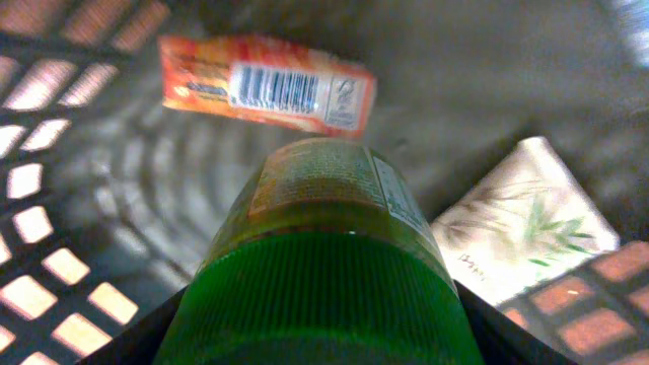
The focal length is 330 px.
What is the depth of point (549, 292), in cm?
18.2
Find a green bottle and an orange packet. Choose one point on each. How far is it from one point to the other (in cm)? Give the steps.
Green bottle: pixel (325, 252), depth: about 6.5 cm
Orange packet: pixel (266, 86), depth: about 11.1 cm
Gap across the image: about 5.1 cm
Depth gap = 11.1 - 6.5 = 4.6 cm
Distance = sqrt(gap across the image^2 + depth gap^2) = sqrt(5.1^2 + 4.6^2) = 6.9 cm
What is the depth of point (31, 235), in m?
0.166
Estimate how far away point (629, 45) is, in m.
0.155
